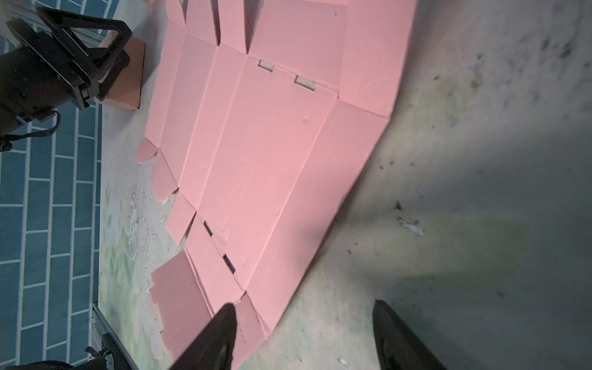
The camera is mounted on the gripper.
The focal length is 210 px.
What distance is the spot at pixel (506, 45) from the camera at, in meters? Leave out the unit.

0.077

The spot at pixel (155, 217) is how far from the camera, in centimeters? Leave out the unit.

30.2

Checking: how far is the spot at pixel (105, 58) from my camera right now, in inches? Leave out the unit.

10.2

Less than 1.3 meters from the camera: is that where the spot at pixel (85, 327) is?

yes

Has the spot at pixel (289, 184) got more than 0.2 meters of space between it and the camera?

no

